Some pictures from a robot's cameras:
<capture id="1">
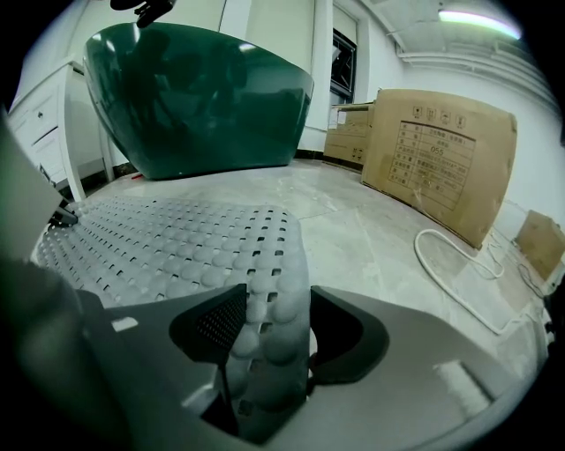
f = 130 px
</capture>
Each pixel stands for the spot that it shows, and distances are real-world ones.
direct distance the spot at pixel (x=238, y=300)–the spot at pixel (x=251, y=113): 0.61 m
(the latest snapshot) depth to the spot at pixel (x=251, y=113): 0.44 m
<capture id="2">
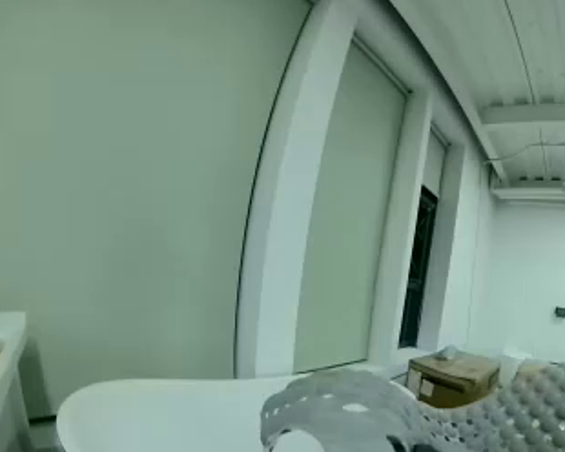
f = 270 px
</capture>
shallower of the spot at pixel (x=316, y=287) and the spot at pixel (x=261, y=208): The spot at pixel (x=261, y=208)
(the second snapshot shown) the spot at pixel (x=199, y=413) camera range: 0.82 m
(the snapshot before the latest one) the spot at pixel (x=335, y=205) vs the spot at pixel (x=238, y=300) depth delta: 0.23 m
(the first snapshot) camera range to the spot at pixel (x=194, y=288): 0.11 m
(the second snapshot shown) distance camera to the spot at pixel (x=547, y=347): 1.88 m
